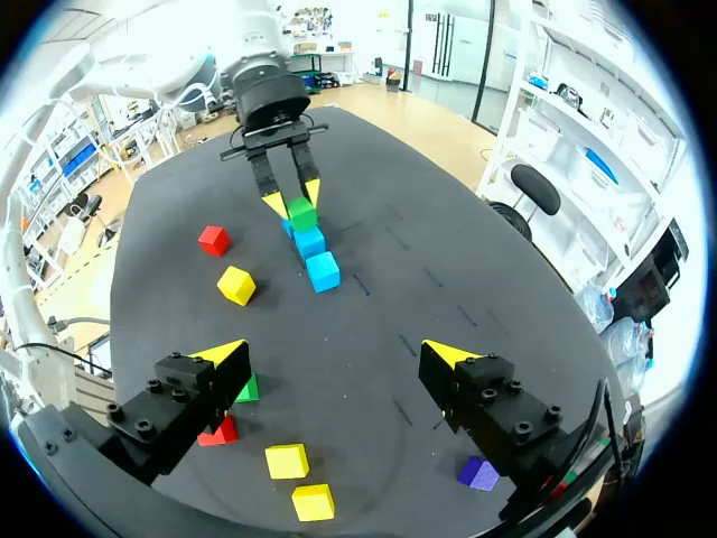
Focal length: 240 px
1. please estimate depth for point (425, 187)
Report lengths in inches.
about 15.5 inches
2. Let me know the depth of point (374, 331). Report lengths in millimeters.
about 244 millimeters
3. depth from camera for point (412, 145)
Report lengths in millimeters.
about 2058 millimeters
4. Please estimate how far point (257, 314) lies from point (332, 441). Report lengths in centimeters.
about 16.0 centimeters
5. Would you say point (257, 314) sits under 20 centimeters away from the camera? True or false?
false
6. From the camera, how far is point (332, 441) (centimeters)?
about 17.5 centimeters
